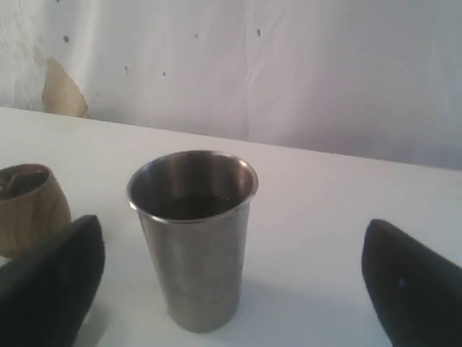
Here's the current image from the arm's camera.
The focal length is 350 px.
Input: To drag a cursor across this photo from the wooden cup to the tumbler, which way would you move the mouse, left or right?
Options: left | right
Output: right
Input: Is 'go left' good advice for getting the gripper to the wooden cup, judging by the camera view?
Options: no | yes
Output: yes
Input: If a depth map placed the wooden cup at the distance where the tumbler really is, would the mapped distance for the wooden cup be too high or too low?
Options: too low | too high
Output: too low
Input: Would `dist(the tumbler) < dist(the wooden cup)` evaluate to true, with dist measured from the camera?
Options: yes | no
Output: yes
